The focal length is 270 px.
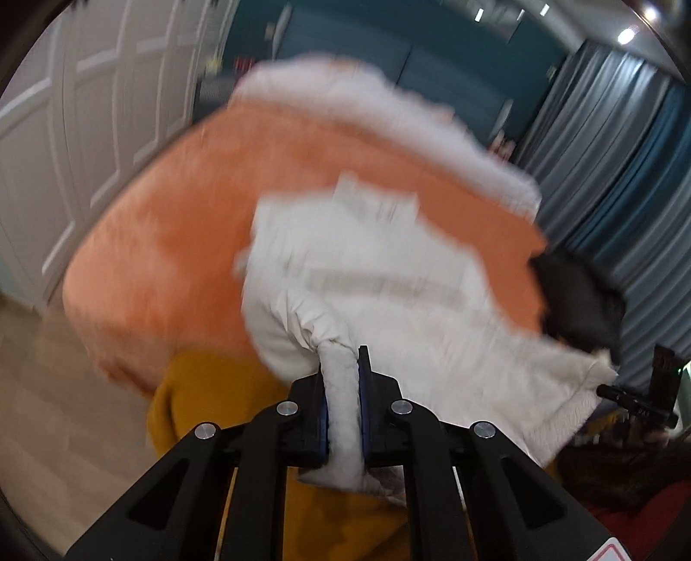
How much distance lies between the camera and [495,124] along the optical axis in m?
1.64

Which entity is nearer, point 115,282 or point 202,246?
point 115,282

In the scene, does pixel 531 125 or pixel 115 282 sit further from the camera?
pixel 531 125

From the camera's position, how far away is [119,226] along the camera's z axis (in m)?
0.36

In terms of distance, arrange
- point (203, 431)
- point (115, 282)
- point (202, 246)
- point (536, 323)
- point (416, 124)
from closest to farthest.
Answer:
point (203, 431) < point (115, 282) < point (202, 246) < point (536, 323) < point (416, 124)

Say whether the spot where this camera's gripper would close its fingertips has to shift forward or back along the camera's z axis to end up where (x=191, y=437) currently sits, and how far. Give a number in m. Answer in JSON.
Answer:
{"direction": "back", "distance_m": 0.069}

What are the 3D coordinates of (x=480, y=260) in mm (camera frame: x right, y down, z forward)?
(402, -90, 720)

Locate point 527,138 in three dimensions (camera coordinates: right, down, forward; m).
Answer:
(1.642, -1.372, 1.700)

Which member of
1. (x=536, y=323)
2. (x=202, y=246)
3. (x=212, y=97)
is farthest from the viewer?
(x=212, y=97)

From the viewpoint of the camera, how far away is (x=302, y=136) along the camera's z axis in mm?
841

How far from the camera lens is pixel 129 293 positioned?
304 mm

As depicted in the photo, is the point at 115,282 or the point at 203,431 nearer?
the point at 203,431

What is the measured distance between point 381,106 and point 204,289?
1048 mm

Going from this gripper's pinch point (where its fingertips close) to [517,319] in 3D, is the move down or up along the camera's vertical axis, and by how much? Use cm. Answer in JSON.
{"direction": "down", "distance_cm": 4.4}

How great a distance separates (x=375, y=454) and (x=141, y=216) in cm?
54.4

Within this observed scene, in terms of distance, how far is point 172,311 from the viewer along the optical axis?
321 mm

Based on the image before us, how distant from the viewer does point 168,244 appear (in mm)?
376

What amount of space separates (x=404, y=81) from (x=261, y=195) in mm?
1695

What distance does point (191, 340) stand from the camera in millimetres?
309

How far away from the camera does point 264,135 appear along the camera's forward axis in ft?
2.48

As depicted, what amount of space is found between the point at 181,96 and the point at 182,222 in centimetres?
157.4

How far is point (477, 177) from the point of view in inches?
43.30

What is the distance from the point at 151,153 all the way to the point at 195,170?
44.05 inches

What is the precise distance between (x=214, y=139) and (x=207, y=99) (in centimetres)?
126.4

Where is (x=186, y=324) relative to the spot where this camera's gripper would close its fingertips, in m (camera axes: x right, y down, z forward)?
(-0.217, 0.012, 0.188)

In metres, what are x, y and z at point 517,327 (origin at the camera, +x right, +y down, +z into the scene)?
(0.447, 0.097, 0.587)

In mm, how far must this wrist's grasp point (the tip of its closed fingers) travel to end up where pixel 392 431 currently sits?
61
